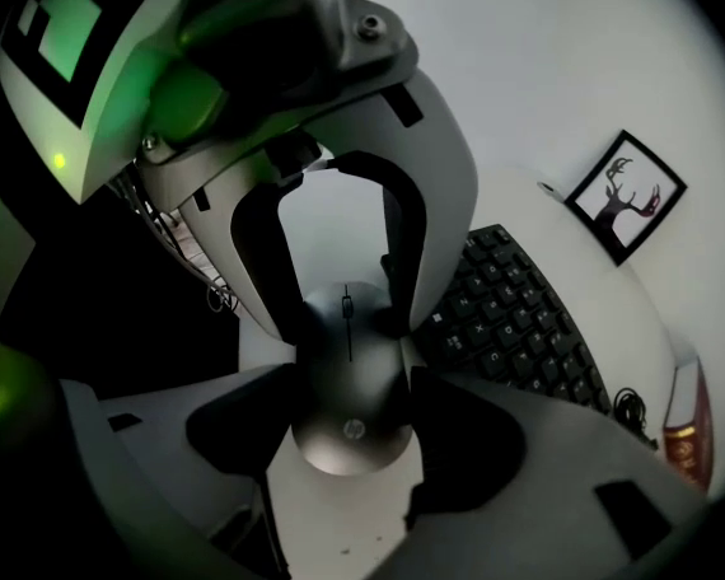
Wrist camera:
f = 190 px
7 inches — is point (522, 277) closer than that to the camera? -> Yes
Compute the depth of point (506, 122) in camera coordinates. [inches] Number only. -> 13.0
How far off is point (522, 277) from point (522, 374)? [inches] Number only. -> 2.9
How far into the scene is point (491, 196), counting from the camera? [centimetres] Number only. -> 22.4
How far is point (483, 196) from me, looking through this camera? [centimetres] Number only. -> 22.2
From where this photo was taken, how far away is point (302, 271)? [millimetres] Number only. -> 155
